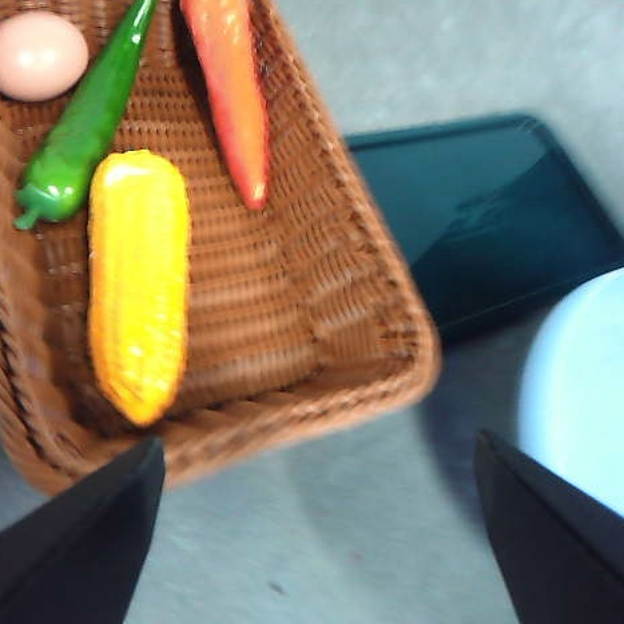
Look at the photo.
The gap from the gripper tips to the wicker basket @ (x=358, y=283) is around 21 cm.
The arm's lateral step to align the jaws with the green pepper is 13 cm left.
The corn lies roughly 18 cm from the fingertips.
In the pointing direction, the distance still to close between the jaws and the green pepper is 24 cm.
